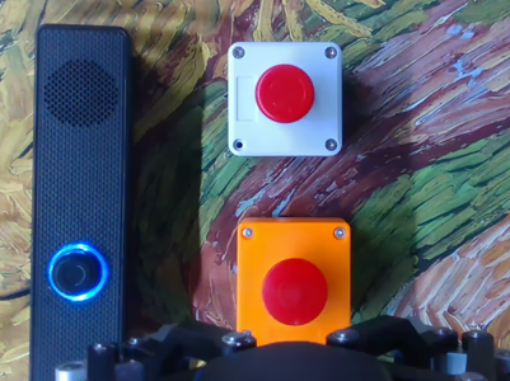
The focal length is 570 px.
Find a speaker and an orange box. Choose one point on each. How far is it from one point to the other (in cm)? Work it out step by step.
Speaker: pixel (82, 201), depth ≈ 36.8 cm
Orange box: pixel (293, 249), depth ≈ 36.3 cm
Difference across the image ≈ 13.8 cm
Depth difference = 36.8 − 36.3 = 0.5 cm
Total distance = √(difference across the image² + depth difference²) = √(13.8² + 0.5²) = 13.8 cm
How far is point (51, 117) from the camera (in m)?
0.367
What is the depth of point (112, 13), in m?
0.423
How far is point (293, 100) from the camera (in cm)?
33.1
